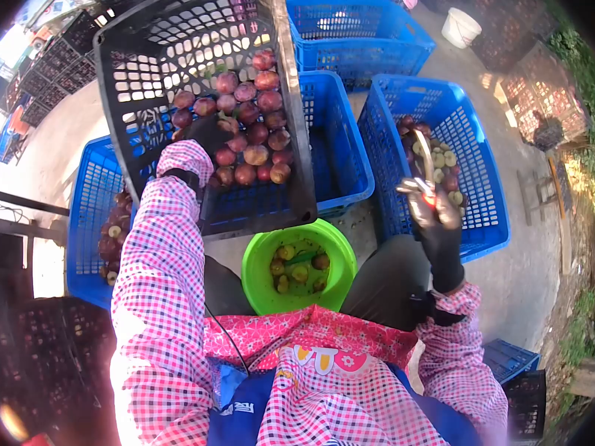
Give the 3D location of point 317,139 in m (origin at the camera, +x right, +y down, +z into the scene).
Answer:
(0.071, -0.299, 0.776)

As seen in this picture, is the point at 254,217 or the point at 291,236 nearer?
the point at 254,217

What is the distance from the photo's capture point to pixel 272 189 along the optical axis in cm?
56.0

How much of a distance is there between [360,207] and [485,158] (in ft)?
1.55

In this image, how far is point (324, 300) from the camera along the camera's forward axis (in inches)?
27.49

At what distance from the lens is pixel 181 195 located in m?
0.30

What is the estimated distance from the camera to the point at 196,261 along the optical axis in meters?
0.28

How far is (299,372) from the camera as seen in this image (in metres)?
0.24

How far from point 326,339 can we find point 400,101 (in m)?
0.73

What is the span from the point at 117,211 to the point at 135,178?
0.52m

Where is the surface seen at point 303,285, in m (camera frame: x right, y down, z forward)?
(0.020, 0.207, 0.742)

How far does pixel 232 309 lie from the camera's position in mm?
455

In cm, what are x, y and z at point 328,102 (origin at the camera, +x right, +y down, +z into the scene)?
(9.4, -36.4, 62.0)

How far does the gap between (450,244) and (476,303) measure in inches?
3.94

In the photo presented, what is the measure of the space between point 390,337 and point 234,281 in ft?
1.20

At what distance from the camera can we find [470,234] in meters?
0.64

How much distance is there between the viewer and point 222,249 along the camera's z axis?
0.78 meters

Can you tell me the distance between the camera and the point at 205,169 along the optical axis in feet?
1.25

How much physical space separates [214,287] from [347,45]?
0.81m
